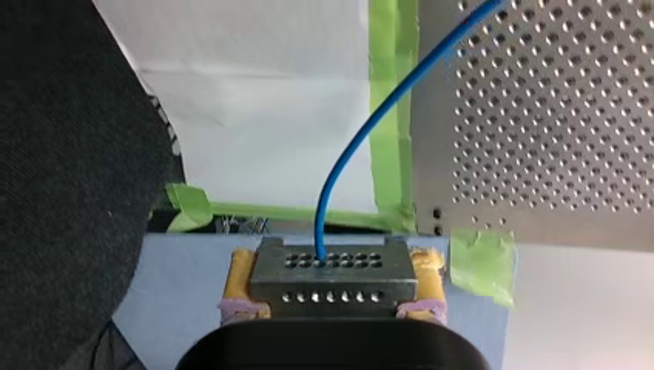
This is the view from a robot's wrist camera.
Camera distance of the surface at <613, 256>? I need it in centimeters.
about 53.7 centimeters
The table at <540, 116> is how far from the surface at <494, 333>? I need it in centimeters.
about 34.6 centimeters
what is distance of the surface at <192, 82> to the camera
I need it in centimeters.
about 52.4 centimeters
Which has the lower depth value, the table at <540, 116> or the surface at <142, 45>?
the table at <540, 116>
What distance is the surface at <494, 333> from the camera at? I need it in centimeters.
about 65.0 centimeters
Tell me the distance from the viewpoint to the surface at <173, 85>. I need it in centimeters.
about 53.9 centimeters
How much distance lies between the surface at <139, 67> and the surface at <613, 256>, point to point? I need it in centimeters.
about 58.6 centimeters
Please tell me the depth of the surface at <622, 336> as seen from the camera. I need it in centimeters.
about 64.1 centimeters
